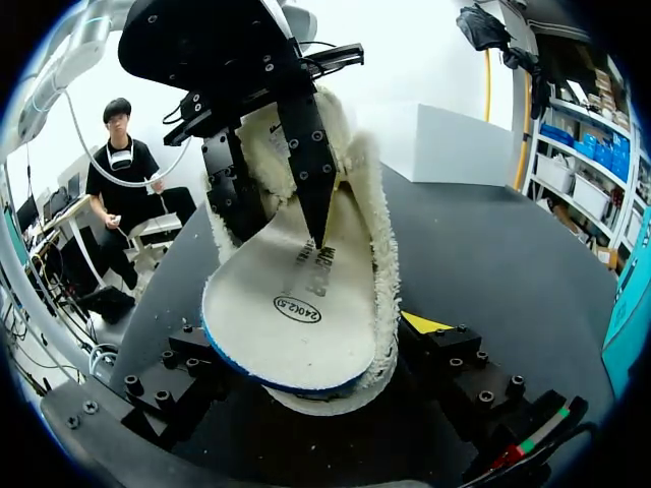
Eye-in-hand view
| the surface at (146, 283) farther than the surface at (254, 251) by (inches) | 40.9 |
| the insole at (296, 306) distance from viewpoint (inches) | 3.2 |
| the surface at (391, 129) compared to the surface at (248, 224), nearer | surface at (248, 224) |
